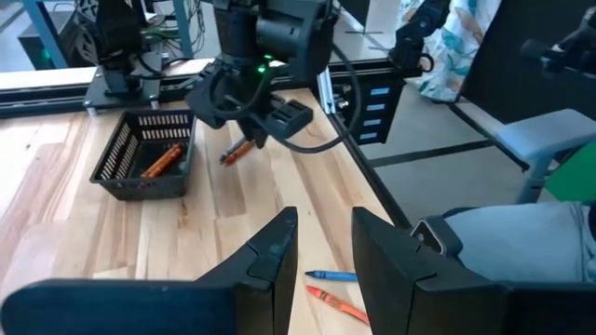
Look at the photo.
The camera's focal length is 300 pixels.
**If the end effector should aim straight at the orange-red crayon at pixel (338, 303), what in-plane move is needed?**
The move is 3.0 cm right and 18.3 cm down.

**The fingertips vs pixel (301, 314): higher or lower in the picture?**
In the picture, the fingertips appear higher than pixel (301, 314).

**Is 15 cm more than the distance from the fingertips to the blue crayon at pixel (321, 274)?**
nope

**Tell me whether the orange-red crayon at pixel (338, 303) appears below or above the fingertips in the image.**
The orange-red crayon at pixel (338, 303) appears below the fingertips in the image.

